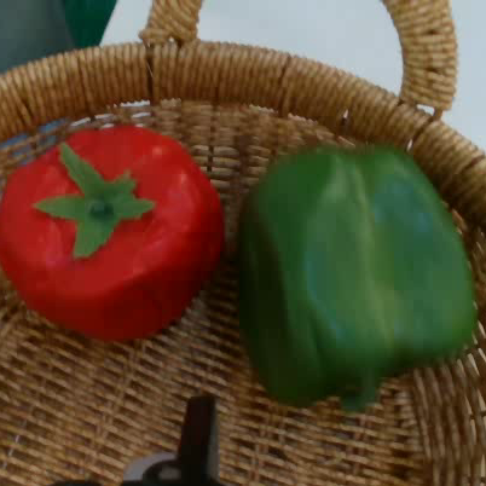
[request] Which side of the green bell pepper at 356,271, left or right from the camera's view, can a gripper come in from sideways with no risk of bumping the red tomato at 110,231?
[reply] right
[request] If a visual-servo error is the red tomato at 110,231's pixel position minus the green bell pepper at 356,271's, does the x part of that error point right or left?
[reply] left
